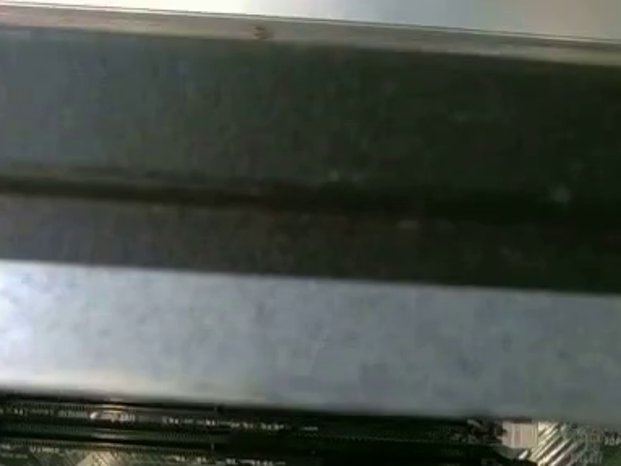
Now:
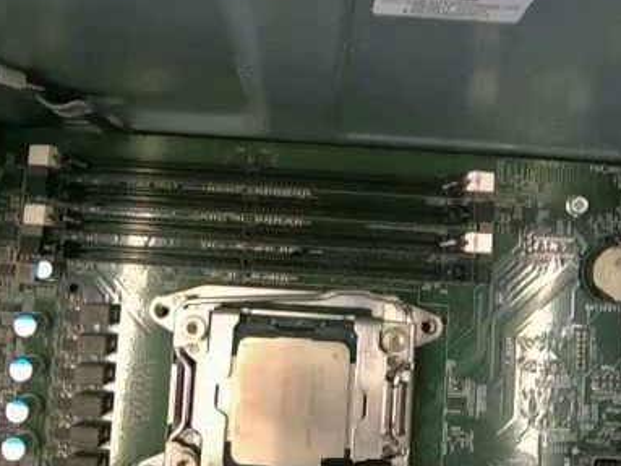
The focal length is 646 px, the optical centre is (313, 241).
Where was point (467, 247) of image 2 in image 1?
[505, 439]
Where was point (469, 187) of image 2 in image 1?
hidden
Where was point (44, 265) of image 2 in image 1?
out of view
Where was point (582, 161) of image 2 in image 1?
out of view
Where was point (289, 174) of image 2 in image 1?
hidden
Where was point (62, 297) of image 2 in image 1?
out of view
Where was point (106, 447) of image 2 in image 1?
out of view
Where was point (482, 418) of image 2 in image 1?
out of view
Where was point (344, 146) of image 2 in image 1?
hidden
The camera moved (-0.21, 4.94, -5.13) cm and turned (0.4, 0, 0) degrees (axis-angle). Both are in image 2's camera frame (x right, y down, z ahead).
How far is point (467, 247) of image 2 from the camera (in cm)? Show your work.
In image 1: (505, 439)
Lens distortion: small
With the camera's turn undone = (505, 439) rotated by (-0.4, 0, 0) degrees = (505, 444)
Disparity in y = 444 - 247 = 197 px
Pixels from centre = 444 - 241 = 203 px
Depth = (focal length × move down - pixels from centre × move ahead) / disparity = (646 × 4.94 - 203 × (-5.13)) / 197 = (3191.24 - (-1041.39)) / 197 = 4232.63 / 197 = 21.5 cm
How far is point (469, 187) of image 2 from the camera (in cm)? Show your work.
In image 1: hidden, so can't triangulate
Depth by eye ≈ 21.6 cm
